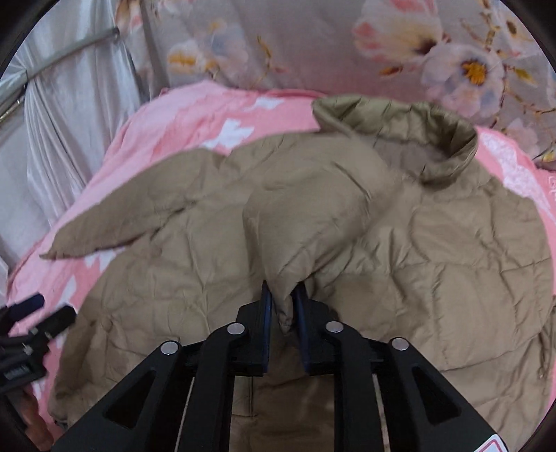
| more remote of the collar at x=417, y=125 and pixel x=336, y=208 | the collar at x=417, y=125 |
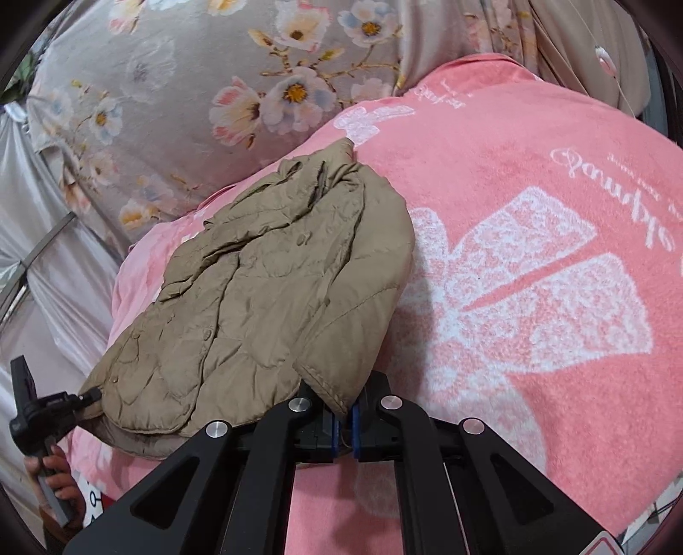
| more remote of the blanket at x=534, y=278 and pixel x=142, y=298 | pixel x=142, y=298 |
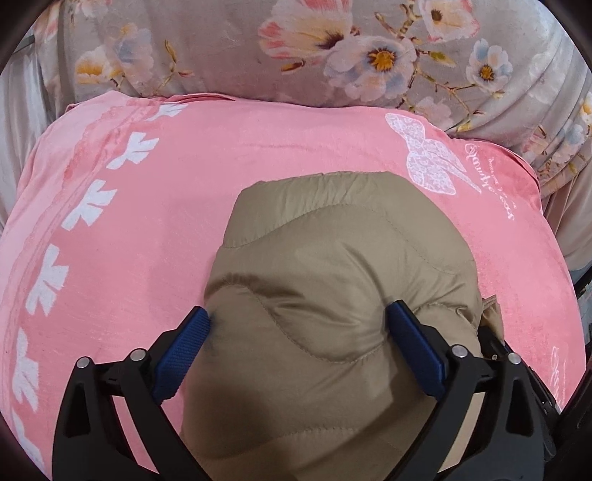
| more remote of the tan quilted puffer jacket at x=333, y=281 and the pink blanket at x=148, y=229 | the pink blanket |
